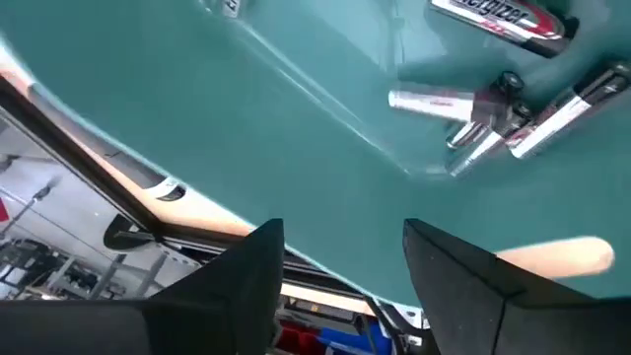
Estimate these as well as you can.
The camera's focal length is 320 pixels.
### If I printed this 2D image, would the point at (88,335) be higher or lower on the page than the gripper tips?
lower

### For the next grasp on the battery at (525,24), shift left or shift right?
right

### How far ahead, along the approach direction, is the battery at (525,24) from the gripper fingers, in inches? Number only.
0.8

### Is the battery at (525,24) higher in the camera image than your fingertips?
yes

